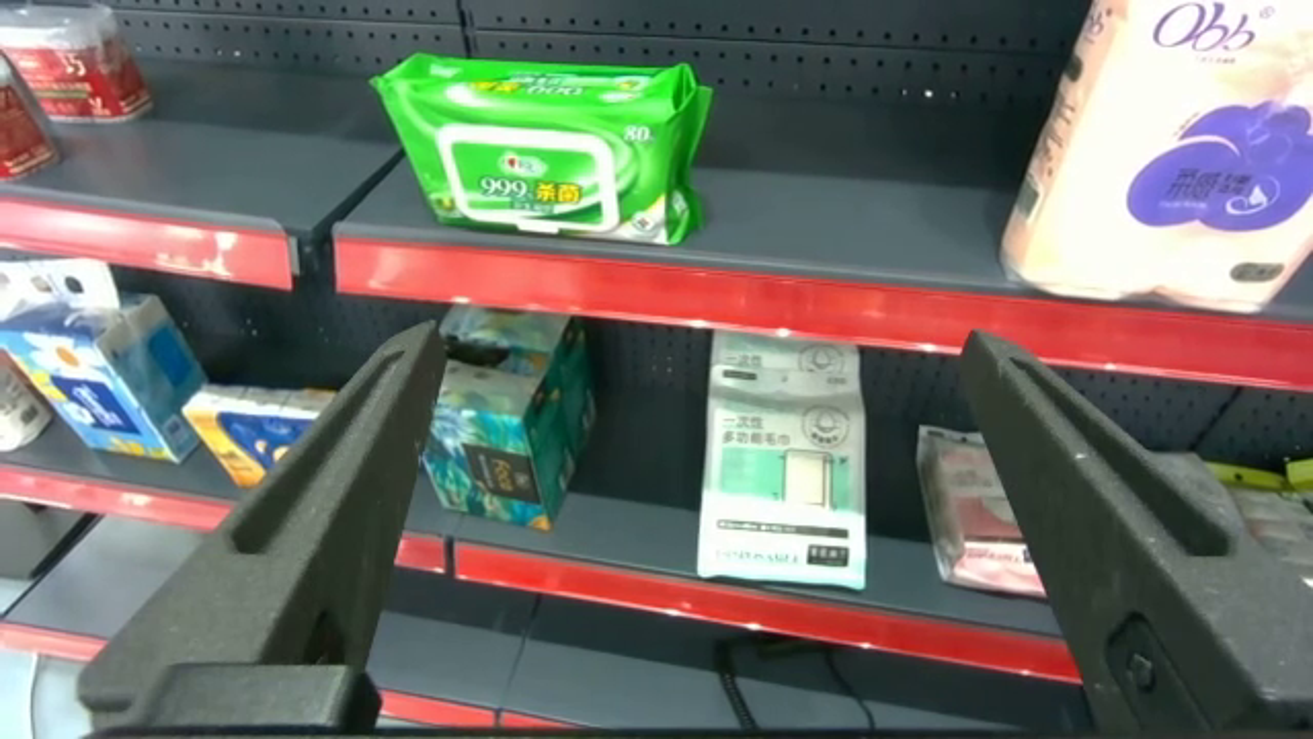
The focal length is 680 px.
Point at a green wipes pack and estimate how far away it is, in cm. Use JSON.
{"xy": [546, 150], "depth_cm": 39.7}
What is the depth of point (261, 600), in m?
0.07
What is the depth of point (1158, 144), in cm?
34.7
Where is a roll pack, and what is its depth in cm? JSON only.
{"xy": [1160, 152], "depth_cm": 34.9}
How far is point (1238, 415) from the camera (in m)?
0.75
